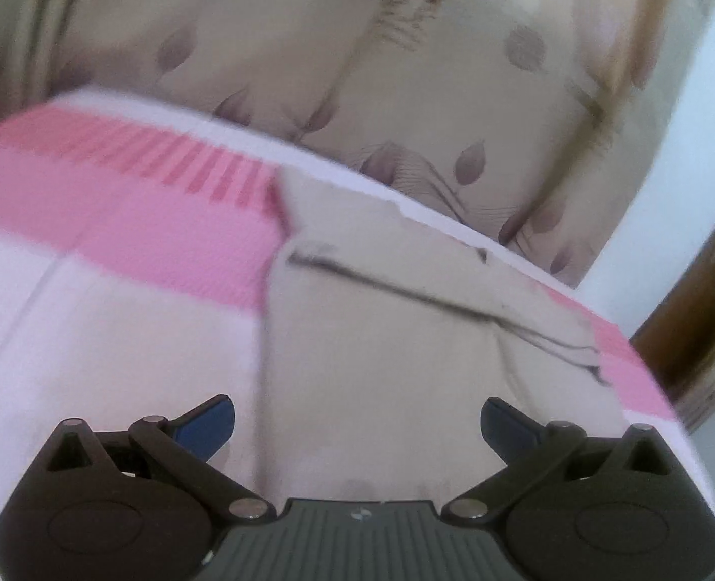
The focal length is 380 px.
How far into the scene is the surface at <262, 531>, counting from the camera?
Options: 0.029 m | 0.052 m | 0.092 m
0.052 m
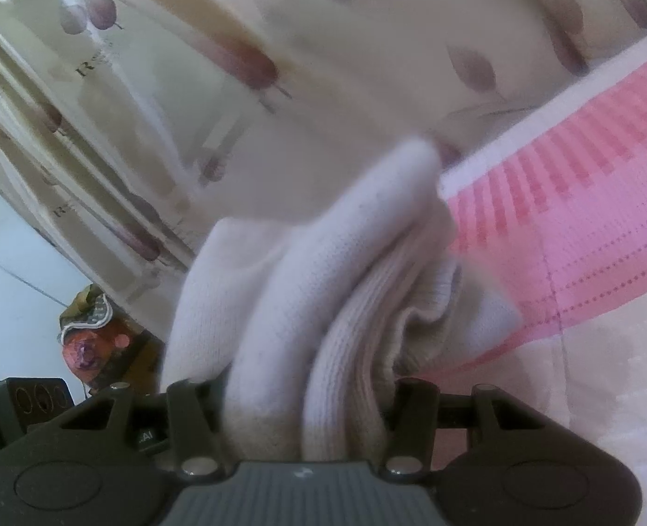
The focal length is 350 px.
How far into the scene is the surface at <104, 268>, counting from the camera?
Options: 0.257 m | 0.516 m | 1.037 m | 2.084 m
1.037 m
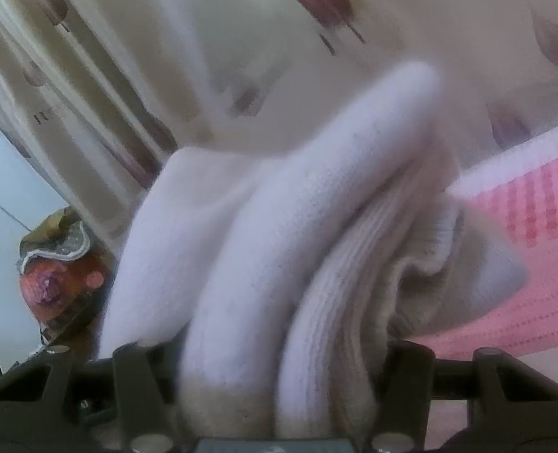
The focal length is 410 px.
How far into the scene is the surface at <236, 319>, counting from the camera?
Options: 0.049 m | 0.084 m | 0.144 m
0.084 m
